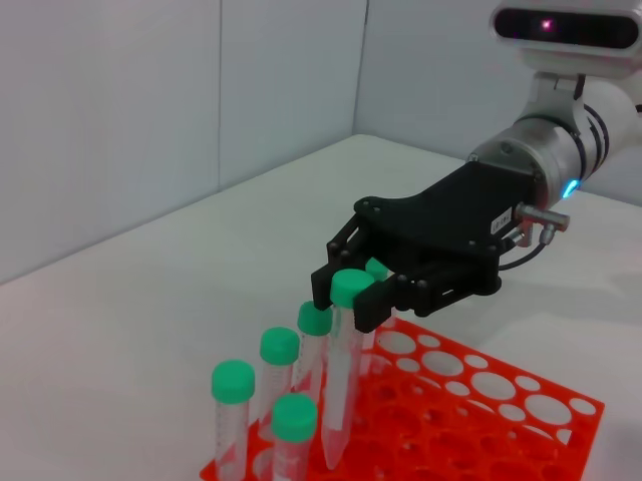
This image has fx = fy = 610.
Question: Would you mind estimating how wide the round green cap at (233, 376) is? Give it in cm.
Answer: 2.0 cm

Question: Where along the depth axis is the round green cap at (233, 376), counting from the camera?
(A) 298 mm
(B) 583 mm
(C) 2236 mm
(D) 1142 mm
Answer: A

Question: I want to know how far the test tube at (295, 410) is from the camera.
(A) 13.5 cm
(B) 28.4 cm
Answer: B

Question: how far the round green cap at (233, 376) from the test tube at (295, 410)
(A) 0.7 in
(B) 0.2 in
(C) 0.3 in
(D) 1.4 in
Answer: D

